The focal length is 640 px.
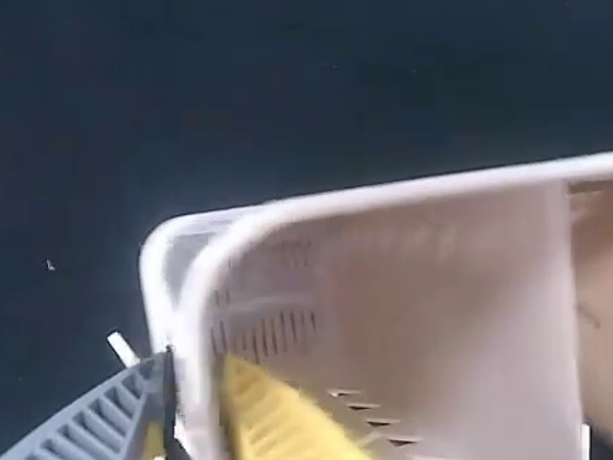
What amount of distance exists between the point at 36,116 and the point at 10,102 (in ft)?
0.038

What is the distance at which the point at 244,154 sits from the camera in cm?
26.2

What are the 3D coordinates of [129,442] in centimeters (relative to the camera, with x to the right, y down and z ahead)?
(-2.7, 3.3, 9.7)

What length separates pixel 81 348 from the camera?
0.772 ft

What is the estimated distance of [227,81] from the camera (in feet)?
0.876

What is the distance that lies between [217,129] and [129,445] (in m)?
0.182

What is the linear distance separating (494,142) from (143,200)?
0.489 feet

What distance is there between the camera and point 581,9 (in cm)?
30.6

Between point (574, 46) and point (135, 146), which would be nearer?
point (135, 146)

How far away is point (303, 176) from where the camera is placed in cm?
26.6

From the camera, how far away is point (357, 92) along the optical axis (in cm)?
27.7

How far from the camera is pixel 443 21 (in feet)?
0.957

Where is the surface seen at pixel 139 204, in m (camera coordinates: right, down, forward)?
(-0.066, -0.010, 0.250)

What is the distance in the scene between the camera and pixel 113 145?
0.829 feet

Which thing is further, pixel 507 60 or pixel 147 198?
pixel 507 60

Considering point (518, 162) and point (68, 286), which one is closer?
point (68, 286)

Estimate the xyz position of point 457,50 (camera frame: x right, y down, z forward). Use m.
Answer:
(0.064, -0.077, 0.290)

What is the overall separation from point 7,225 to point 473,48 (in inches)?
8.18

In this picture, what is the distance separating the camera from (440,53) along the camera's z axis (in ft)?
0.945

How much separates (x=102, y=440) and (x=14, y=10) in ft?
0.712

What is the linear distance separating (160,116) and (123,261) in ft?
0.199
